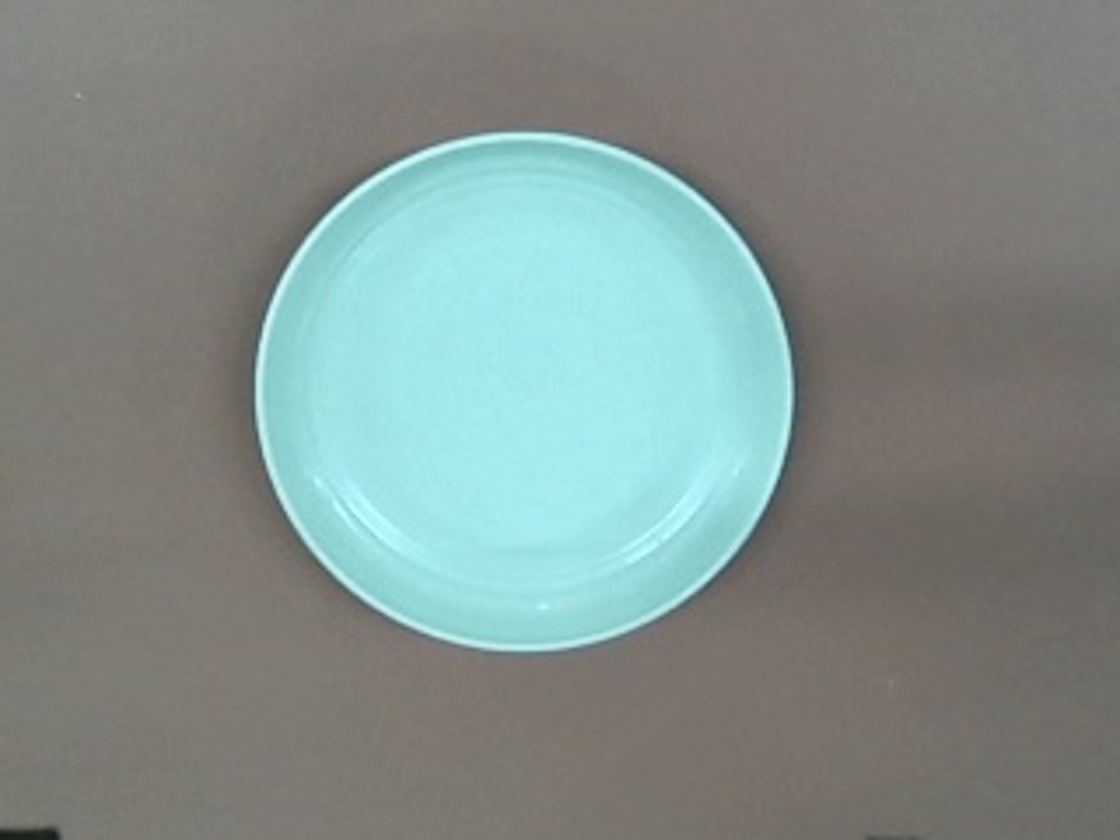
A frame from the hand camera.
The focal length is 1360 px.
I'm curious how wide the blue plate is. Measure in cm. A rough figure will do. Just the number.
20
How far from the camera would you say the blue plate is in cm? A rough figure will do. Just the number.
52
